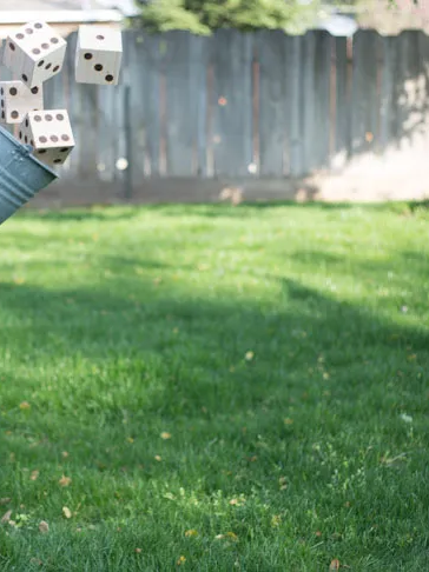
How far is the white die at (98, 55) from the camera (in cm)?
283.2
